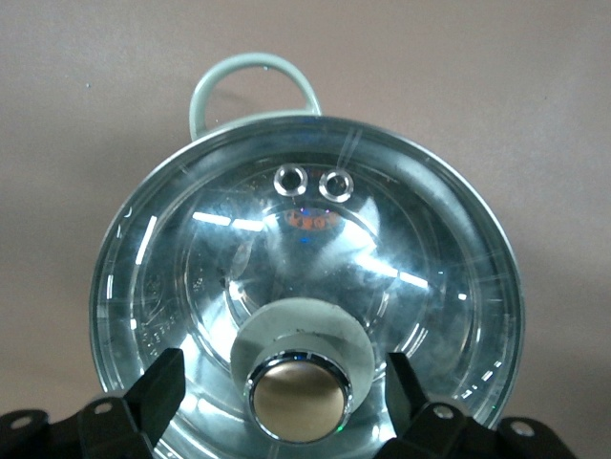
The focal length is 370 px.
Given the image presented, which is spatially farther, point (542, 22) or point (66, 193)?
point (66, 193)

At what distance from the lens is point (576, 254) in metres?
0.33

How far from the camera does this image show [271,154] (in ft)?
0.62

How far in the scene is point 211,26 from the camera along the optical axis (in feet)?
0.97

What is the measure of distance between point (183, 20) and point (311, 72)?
11.1cm

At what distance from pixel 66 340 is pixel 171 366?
286 mm

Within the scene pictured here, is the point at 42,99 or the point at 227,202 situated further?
the point at 42,99

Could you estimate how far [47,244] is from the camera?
0.33m

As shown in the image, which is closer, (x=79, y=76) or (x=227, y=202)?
(x=227, y=202)

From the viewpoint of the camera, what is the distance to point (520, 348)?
0.19 meters

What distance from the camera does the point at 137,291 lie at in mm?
211

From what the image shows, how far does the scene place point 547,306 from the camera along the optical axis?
1.110ft

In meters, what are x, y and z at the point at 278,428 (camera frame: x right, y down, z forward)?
(-0.012, 0.079, 0.150)

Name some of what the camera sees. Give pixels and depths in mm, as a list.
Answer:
- coppery knob (298,402): 148 mm
- pale loop handle (253,81): 304 mm

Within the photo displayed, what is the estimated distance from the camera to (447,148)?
1.026ft

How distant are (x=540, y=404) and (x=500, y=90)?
0.977 feet

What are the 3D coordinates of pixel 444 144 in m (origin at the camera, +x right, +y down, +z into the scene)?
(0.115, -0.075, 0.312)

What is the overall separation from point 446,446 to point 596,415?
1.257 ft
